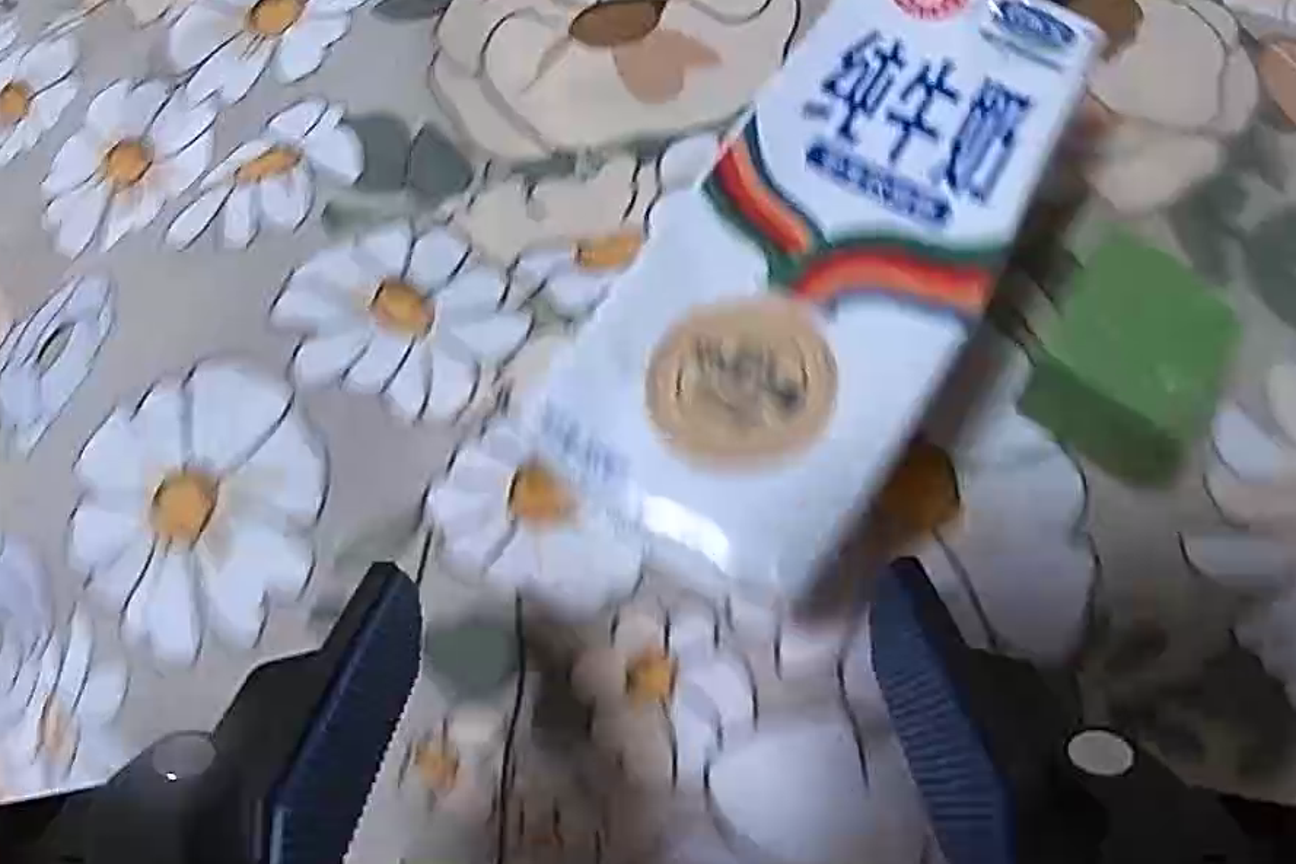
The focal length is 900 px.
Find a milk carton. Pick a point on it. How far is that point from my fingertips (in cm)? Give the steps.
Where the fingertips would meet: pixel (652, 590), depth ≈ 13.1 cm
Milk carton: pixel (825, 249), depth ≈ 13.4 cm
Ahead = object depth - fingertip depth = 13.4 - 13.1 = 0.3 cm
Right of the fingertips ≈ 2.6 cm
Down from the fingertips ≈ -5.1 cm
Total distance = √(ahead² + right² + down²) = √(0.3² + 2.6² + (-5.1)²) = 5.7 cm
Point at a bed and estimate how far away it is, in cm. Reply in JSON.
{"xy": [207, 44], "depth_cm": 24.2}
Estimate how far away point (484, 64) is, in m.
0.212
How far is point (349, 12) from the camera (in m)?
0.233
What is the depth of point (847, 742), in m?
0.133
